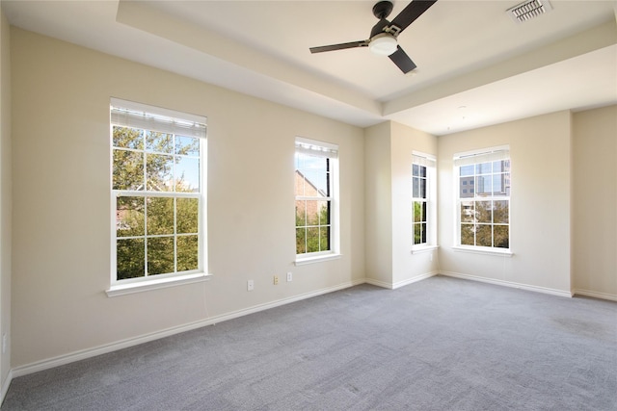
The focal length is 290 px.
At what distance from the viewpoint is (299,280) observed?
396 cm

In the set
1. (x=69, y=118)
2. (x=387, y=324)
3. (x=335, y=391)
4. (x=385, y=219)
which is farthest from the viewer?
(x=385, y=219)

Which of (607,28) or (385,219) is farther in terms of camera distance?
(385,219)

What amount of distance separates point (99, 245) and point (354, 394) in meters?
2.39

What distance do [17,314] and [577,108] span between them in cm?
651

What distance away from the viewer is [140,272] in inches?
112

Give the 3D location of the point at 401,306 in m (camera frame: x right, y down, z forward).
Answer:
(1.19, 1.29, 3.69)

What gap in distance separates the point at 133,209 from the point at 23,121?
1.02m

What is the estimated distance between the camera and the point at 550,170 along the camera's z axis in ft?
13.6

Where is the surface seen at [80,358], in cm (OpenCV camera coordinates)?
(-190, 127, 240)

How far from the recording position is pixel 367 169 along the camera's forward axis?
15.9 feet

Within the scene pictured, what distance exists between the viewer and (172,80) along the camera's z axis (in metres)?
2.93

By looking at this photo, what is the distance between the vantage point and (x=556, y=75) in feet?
9.87

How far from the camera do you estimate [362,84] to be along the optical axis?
367 cm

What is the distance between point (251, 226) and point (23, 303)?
2.02 meters

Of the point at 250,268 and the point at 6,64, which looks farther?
the point at 250,268

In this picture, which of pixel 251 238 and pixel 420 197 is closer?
pixel 251 238

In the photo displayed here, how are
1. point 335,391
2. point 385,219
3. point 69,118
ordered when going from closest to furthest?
1. point 335,391
2. point 69,118
3. point 385,219

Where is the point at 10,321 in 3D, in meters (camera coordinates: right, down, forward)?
(-2.21, 0.86, 2.14)

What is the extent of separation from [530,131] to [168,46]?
491 cm

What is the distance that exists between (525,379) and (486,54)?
2.97 m

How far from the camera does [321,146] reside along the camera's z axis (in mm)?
4316

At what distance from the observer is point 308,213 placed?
423cm
